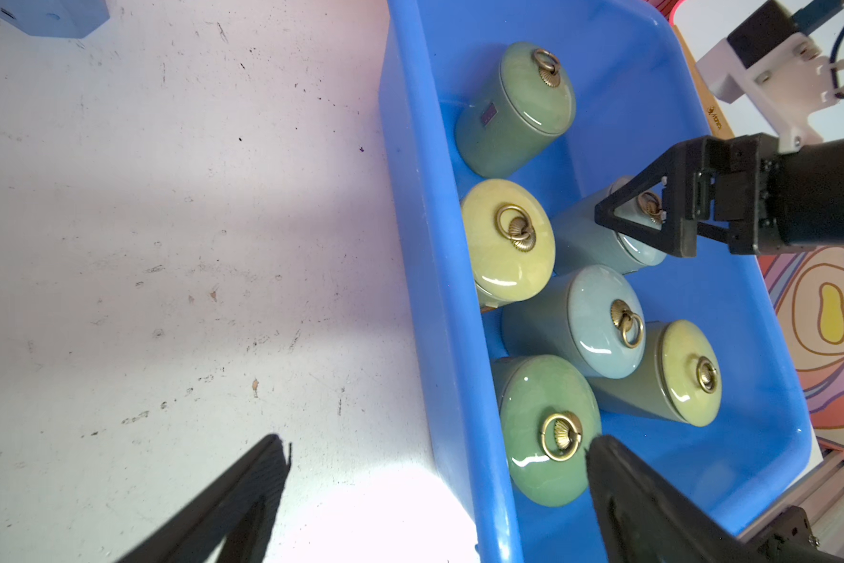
Q1. At a constant speed, which of the pale blue-grey canister near (585,239) or the green canister near (546,427) would the camera reach later if heading straight for it?
a. the green canister
b. the pale blue-grey canister
A1. b. the pale blue-grey canister

Q2. Would a student be correct in claiming the camera is closer to the pale blue-grey canister near (585,239) than to the green canister near (546,427)?
a. yes
b. no
A2. b. no

Q3. In a coordinate system for this image where y increases upward, would the green canister near (546,427) get a lower y value than the pale blue-grey canister near (585,239)?
a. no
b. yes
A3. b. yes

